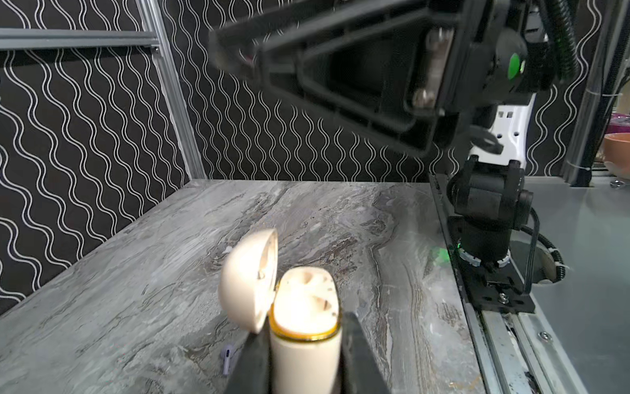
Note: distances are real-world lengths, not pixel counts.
The estimated distance from pixel (178, 103) to pixel (484, 326) is 88.0 cm.
Pixel (367, 108) sits 11.2 cm from the camera.
Pixel (533, 287) appears at a camera distance of 38.5 cm.
Pixel (167, 168) lies at roughly 80.6 cm from the camera.
The direct distance between pixel (367, 108) and pixel (491, 373) works out to 33.0 cm.
In the real scene, pixel (167, 168) and pixel (533, 287) are separated by 88.5 cm, point to point.
From the viewpoint of this photo, pixel (491, 373) is 30.5 cm away.
